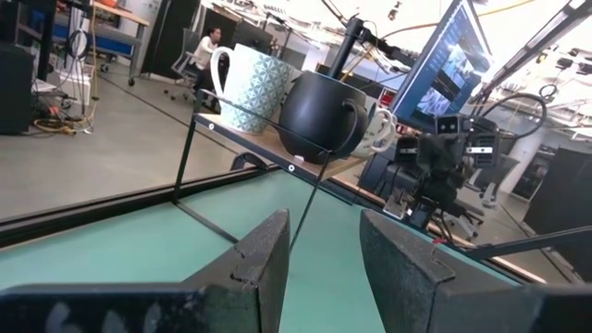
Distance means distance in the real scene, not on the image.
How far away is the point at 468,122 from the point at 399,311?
0.605 meters

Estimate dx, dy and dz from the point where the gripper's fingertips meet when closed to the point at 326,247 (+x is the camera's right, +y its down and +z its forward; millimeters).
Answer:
(38, 113, 398)

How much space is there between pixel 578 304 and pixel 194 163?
2.925 m

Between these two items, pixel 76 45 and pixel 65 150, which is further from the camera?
pixel 76 45

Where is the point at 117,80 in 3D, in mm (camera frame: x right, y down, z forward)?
(-2622, -1303, 4309)

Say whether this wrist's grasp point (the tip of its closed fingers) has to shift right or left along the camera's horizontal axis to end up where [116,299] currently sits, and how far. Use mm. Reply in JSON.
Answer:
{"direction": "left", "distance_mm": 32}

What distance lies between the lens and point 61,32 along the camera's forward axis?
8.912 feet

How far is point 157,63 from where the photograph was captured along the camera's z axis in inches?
153.23

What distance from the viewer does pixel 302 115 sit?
1.205ft

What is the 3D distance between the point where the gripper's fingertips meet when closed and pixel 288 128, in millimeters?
281

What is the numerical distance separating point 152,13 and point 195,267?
13.818 feet

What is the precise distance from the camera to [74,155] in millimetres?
2153

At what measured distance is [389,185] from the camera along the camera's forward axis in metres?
0.778

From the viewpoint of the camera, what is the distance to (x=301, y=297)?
0.367m

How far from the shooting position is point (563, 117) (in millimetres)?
2760

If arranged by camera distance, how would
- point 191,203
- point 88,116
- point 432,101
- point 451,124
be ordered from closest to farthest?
point 191,203, point 451,124, point 432,101, point 88,116

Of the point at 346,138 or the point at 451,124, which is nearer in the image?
the point at 346,138

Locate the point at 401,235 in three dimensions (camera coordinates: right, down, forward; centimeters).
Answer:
(2.8, 1.8, 8.2)

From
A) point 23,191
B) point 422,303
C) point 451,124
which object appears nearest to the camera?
point 422,303

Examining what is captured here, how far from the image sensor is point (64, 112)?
2.778 meters

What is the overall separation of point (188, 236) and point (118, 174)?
2.055 meters

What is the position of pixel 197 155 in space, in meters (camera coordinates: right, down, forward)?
(-0.998, -0.137, 2.953)

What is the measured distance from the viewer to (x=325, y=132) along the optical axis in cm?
36.0

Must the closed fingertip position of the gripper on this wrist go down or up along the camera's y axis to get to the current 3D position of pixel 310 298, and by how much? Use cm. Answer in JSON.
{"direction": "down", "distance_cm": 14.1}

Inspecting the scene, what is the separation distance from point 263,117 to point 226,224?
179 mm

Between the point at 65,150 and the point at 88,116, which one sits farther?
the point at 88,116

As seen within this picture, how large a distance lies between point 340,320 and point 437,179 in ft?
1.462
